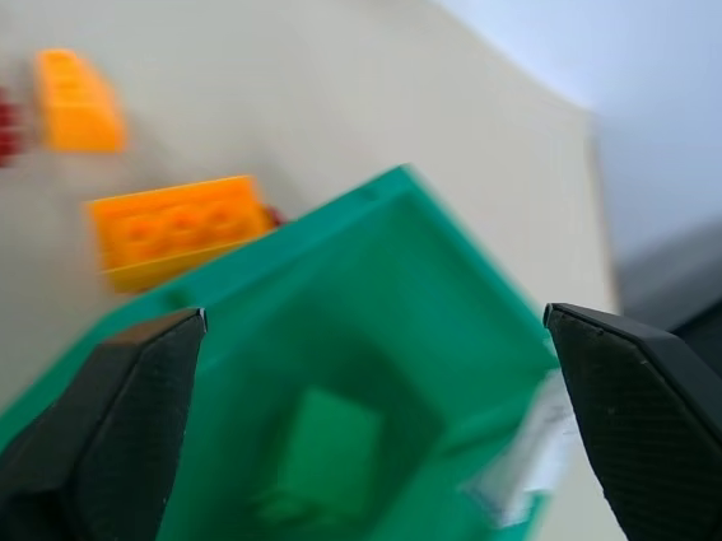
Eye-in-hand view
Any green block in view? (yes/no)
Yes
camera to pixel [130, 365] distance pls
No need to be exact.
Somewhere near 7 cm.
